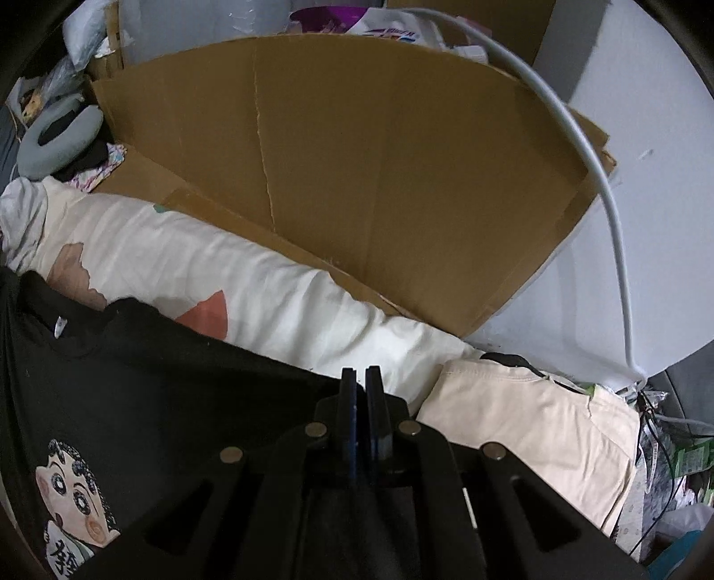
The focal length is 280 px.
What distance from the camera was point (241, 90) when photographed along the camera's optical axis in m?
0.163

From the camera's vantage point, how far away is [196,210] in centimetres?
31.7

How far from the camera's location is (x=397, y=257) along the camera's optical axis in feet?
0.706

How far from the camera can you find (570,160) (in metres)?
0.086

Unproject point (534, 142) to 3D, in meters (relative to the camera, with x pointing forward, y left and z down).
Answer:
(0.093, -0.082, -0.074)

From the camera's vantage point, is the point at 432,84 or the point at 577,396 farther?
the point at 577,396

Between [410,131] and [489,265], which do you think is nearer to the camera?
[410,131]

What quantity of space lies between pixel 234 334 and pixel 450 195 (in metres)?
0.201

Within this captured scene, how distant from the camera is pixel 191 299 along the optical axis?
0.235 meters

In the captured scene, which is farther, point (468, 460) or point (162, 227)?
point (162, 227)

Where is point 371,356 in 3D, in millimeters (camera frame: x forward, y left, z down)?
(222, -9, 45)

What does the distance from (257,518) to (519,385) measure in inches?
7.84

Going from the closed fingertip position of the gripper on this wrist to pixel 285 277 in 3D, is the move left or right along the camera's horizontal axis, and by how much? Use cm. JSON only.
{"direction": "left", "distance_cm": 7.1}

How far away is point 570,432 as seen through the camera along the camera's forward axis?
15.1 cm

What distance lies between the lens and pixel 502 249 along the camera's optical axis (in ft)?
0.495

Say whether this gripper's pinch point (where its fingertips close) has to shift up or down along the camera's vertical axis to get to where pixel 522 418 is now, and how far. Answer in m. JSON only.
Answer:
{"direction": "down", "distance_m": 0.049}

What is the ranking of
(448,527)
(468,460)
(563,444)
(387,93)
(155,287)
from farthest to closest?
(155,287)
(563,444)
(387,93)
(468,460)
(448,527)

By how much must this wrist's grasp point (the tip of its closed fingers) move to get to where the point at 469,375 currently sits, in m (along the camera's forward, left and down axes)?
(0.055, -0.080, 0.018)

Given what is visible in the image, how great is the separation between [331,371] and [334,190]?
0.464 ft

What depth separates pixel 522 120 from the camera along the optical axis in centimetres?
8.8

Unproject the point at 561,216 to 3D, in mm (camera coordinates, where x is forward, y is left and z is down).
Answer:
(110, -106, -45)

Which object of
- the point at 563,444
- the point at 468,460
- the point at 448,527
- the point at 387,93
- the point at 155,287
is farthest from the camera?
the point at 155,287

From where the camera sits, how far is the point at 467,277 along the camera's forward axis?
0.186 metres

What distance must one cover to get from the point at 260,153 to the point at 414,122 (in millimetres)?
153

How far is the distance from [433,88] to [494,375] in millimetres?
192

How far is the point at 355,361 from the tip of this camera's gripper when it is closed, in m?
0.088
